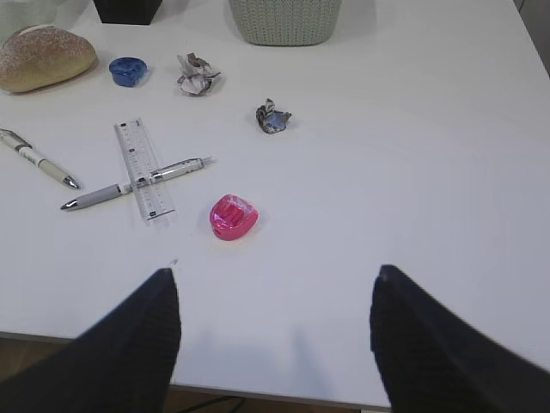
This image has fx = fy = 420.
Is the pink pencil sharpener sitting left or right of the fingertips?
Left

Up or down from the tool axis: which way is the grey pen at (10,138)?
Down

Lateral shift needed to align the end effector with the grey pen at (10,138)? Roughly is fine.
27 centimetres to the left

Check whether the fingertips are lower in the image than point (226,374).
No

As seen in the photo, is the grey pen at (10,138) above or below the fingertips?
Above

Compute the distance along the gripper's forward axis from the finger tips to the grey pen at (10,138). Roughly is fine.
35 centimetres

